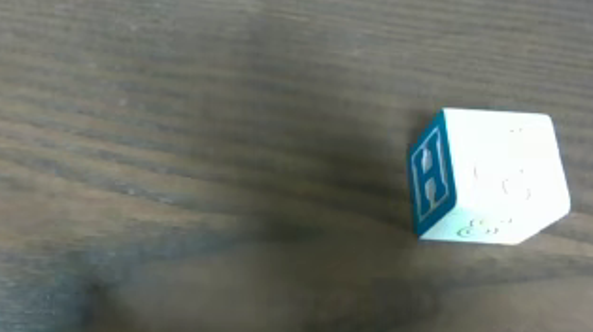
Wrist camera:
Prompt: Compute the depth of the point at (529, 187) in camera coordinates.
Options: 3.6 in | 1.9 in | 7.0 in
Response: 7.0 in

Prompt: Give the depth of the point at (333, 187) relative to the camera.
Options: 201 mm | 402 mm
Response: 201 mm

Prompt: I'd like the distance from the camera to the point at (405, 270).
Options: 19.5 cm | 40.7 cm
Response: 19.5 cm

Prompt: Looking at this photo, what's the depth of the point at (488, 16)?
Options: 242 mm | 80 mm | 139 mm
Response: 242 mm

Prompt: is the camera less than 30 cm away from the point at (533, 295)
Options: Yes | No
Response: Yes

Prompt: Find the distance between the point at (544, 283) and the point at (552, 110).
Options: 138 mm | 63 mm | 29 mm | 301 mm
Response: 63 mm

